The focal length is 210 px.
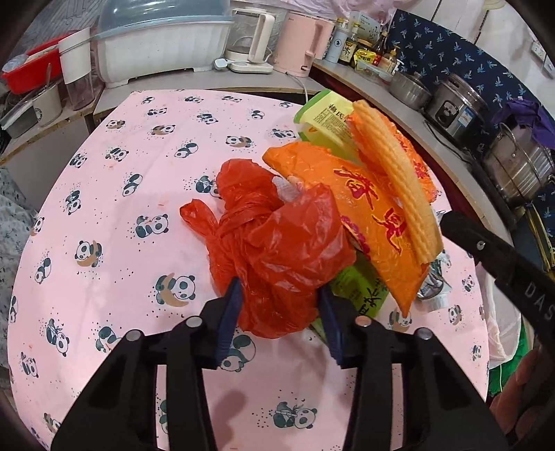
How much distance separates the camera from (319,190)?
0.099 metres

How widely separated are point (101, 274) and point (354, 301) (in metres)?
0.222

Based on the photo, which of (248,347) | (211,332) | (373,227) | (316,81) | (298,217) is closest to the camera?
(211,332)

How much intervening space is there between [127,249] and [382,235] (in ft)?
0.670

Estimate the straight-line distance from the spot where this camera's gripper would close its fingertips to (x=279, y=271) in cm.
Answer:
3.4

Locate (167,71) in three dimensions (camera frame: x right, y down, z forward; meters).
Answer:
(-0.322, -0.448, 0.441)

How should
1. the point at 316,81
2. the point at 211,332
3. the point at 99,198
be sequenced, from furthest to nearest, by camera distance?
the point at 316,81 → the point at 99,198 → the point at 211,332

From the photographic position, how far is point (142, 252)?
0.162 metres

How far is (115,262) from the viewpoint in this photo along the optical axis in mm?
149

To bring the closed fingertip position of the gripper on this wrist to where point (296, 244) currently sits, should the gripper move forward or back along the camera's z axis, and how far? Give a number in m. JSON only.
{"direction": "back", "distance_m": 0.035}

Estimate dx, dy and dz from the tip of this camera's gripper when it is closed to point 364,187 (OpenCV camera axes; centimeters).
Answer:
(5.8, -6.0, 0.2)

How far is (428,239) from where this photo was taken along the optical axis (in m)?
0.113

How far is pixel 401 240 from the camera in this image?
0.120m

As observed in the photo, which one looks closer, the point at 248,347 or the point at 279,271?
the point at 279,271

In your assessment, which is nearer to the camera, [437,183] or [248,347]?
[248,347]

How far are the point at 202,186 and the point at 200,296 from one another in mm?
116

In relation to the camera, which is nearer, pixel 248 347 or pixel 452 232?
pixel 452 232

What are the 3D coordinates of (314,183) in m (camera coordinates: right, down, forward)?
(0.022, -0.026, 0.127)

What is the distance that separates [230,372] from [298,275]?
0.103 m

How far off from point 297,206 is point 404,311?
0.103 m

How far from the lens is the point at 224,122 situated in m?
0.292

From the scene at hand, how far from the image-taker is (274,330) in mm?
119

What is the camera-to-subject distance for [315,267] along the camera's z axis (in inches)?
3.71

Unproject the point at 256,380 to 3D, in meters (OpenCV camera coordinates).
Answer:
(-0.016, 0.118, 0.130)

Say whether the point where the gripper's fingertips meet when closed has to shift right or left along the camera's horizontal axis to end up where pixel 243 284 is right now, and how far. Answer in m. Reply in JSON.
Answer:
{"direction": "left", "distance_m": 0.019}

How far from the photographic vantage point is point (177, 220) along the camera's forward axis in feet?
0.615

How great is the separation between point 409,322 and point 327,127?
0.236m
